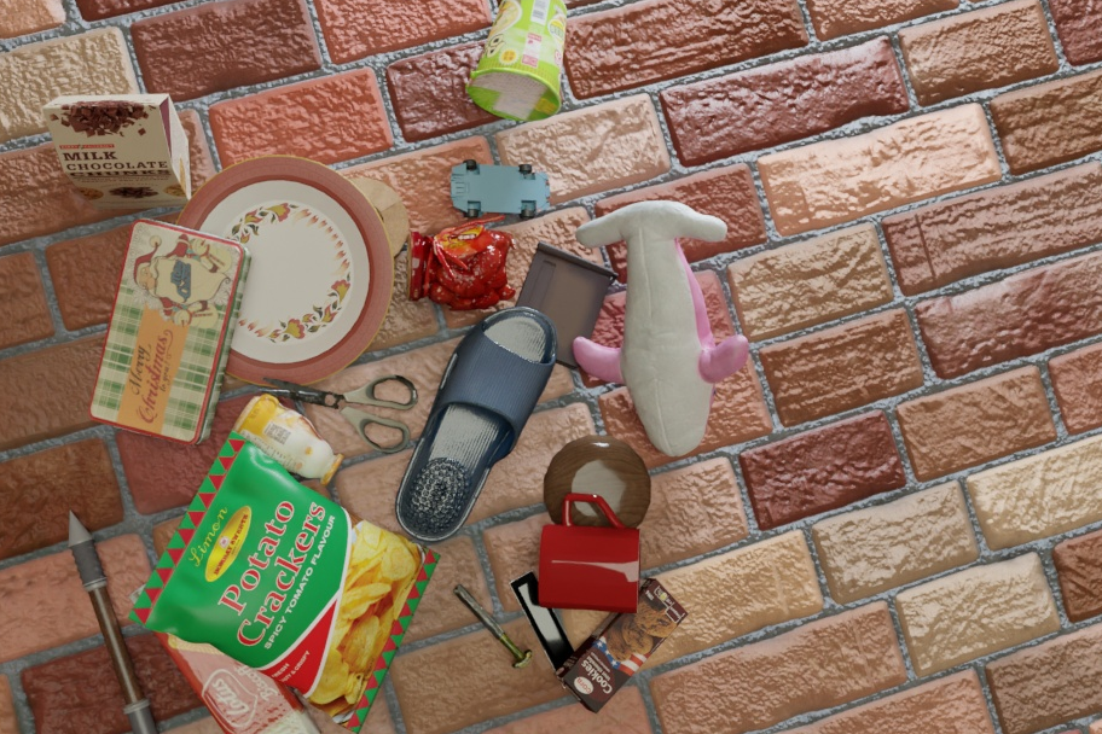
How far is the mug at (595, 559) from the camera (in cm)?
111.0
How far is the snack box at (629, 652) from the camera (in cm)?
114.0
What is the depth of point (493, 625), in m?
1.122
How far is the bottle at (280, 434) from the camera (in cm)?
110.1
